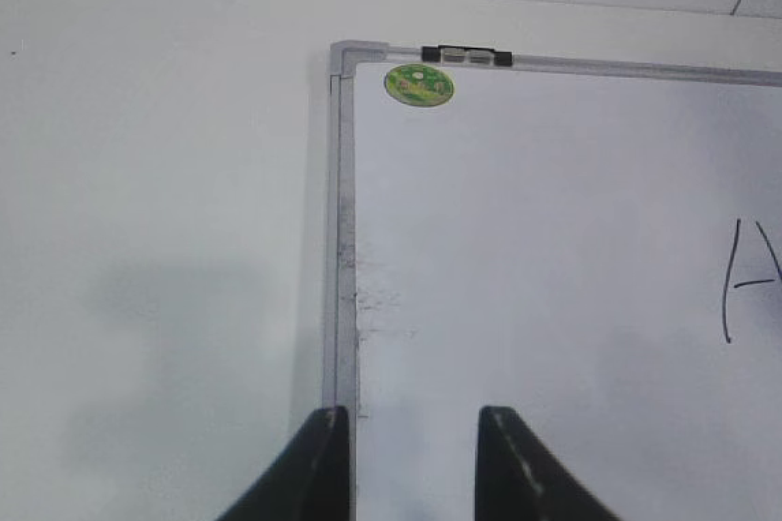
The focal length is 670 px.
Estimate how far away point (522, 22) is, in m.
0.564
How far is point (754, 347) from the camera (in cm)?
37.8
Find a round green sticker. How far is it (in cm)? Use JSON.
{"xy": [418, 83], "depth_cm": 49.1}
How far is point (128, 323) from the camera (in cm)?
34.1
